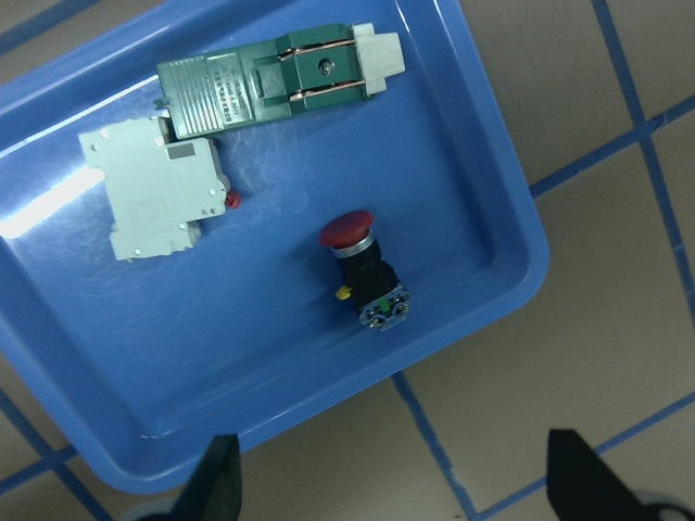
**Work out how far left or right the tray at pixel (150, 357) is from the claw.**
left: 5.6 in

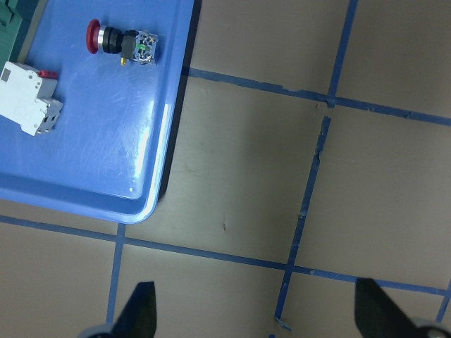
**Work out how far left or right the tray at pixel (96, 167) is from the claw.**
left: 7.4 in

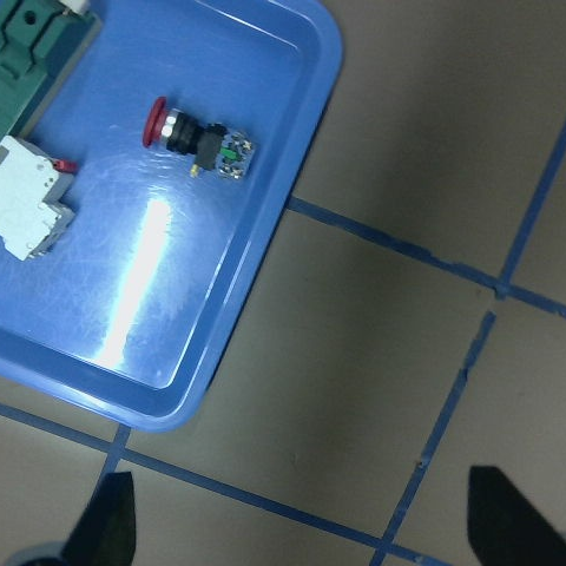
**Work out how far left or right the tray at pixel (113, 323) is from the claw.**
left: 4.9 in

